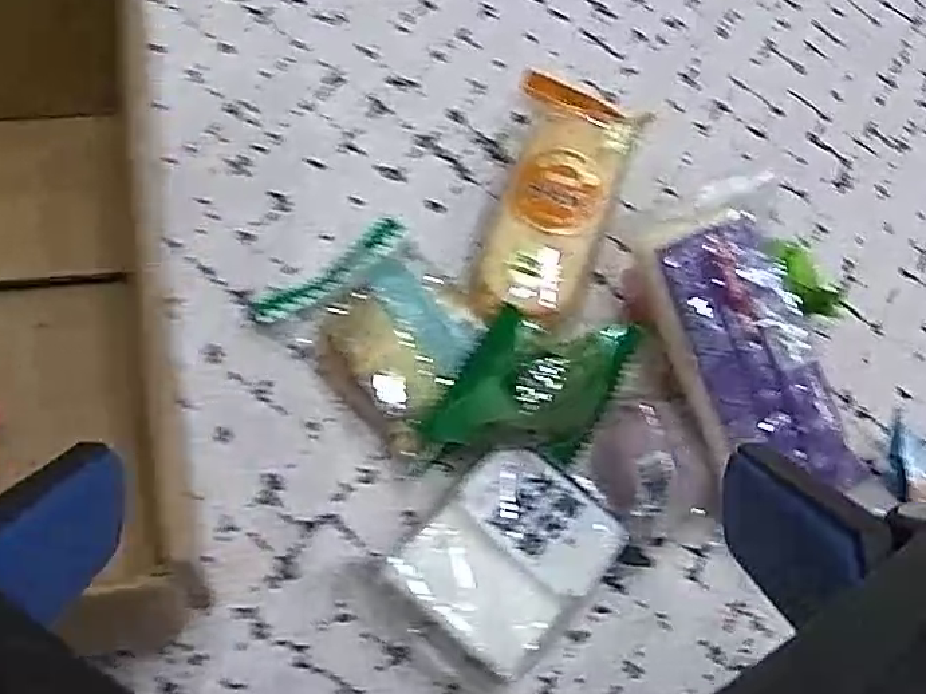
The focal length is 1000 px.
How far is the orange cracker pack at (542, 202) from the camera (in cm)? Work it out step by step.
Physical span ≈ 4.0 cm
Endpoints: (501, 191), (609, 222)
Span in pixels = √((609 - 501)² + (222 - 191)²) = 112 px
Distance = focal length · physical span / span in pixels = 1000 · 4.0 / 112 = 35.7 cm
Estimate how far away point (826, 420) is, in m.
0.307
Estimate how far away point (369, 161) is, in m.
0.378
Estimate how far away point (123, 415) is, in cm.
29.9
